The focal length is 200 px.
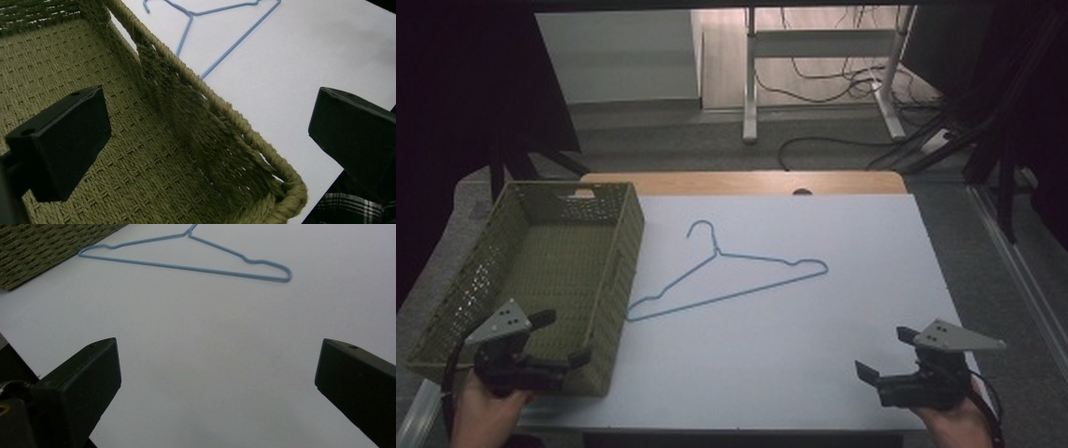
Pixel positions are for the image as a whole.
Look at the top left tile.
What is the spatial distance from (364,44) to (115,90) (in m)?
0.47

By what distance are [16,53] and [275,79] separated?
35.9 centimetres

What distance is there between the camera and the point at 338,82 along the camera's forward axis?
322 millimetres

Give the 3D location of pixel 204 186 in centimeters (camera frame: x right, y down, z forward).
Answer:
(0.7, 7.3, 19.9)

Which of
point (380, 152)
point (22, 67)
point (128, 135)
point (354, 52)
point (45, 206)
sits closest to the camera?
point (380, 152)

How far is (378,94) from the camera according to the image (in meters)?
0.32

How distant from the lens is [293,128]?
256 mm

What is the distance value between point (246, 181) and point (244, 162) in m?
0.02

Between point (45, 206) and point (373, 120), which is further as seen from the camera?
point (45, 206)

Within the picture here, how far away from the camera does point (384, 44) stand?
1.320ft

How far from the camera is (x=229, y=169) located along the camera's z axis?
0.462 feet

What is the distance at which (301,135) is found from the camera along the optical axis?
25.1cm

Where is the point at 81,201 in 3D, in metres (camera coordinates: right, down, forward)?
(-0.104, 0.079, 0.179)

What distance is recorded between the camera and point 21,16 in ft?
0.94

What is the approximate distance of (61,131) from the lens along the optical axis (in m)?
0.06

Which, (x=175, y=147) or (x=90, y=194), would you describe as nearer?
(x=90, y=194)

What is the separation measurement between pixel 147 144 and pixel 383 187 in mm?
190

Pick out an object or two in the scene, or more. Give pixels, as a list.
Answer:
- hanger [219, 28]
